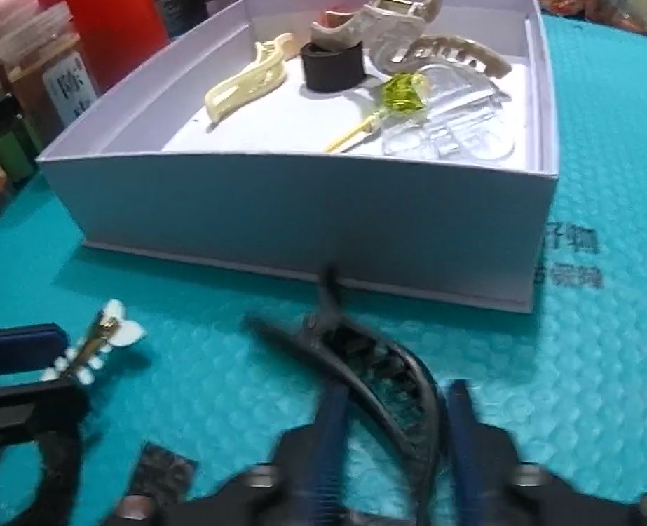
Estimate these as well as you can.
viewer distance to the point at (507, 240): 5 inches
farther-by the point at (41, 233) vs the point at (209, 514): 7 inches
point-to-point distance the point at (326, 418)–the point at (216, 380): 2 inches
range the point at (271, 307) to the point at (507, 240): 3 inches
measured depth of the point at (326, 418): 4 inches
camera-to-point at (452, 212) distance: 5 inches
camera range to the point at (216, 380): 6 inches
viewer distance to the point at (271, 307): 6 inches
